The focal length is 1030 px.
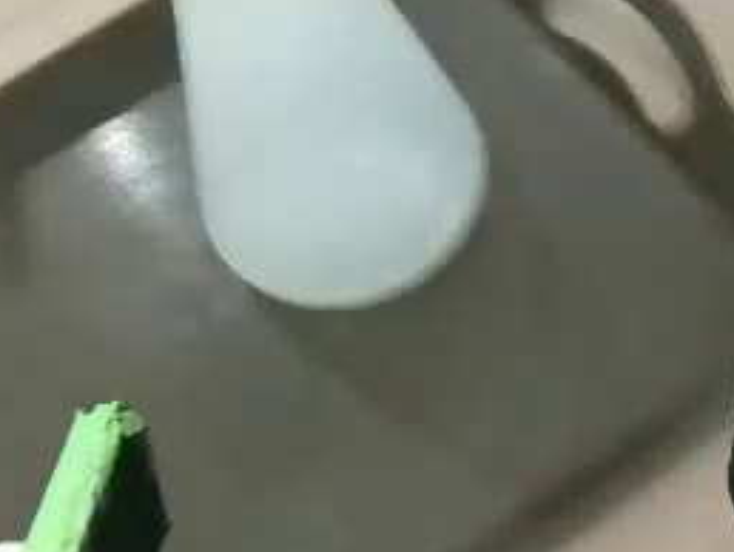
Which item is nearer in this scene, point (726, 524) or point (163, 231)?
point (726, 524)

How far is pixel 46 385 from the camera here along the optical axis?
1.245 feet

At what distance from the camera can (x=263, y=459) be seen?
1.144ft

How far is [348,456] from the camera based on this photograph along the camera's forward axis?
1.124 feet

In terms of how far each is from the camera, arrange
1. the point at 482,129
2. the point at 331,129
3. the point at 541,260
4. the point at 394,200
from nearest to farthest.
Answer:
the point at 331,129, the point at 394,200, the point at 541,260, the point at 482,129

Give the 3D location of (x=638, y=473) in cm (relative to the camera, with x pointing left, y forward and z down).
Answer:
(-8.6, 32.1, 6.5)

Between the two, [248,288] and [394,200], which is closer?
[394,200]

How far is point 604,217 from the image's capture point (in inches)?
14.27

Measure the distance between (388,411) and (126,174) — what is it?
0.503 feet

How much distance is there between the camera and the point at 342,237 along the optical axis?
334mm

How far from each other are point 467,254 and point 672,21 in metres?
0.112

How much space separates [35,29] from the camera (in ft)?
1.552

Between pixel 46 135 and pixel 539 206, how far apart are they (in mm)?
211

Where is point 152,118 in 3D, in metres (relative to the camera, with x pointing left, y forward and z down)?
(0.091, 0.427, -0.066)

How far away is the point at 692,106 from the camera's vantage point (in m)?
0.352

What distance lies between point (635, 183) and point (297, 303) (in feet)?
0.428

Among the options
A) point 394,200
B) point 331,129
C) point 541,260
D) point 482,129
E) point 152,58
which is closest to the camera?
point 331,129

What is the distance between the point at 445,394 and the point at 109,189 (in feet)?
0.545

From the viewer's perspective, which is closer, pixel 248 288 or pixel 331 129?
pixel 331 129

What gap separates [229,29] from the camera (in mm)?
263

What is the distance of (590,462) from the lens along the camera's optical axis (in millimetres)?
324

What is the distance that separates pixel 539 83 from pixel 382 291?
106mm

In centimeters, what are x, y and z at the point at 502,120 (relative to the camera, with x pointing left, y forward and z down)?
(-5.2, 39.0, -5.9)
